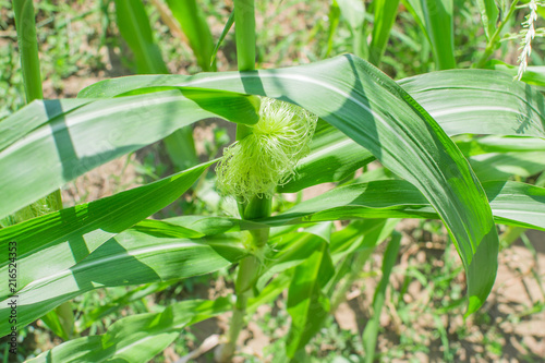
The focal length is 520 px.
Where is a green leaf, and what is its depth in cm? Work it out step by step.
Location: (382, 137)
Edges: (100, 82), (496, 236)
Size in the image = √((496 - 100)² + (236 - 82)²) = 425 px
Physical size ≈ 43.0 cm
Depth = focal length × physical size / size in the image = 520 × 43.0 / 425 = 52.6 cm
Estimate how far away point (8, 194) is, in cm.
42.2
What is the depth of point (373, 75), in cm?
53.1
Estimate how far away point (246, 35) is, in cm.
51.7
